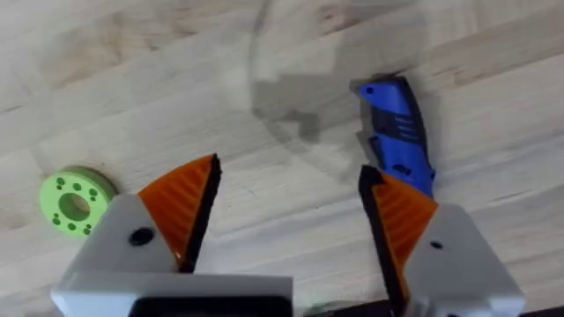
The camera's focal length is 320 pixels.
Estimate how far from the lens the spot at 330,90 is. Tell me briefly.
Looks like 33.0 centimetres.
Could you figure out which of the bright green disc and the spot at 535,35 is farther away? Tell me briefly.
Probably the bright green disc.
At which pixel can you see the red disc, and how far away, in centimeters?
I don't see any red disc in this image.
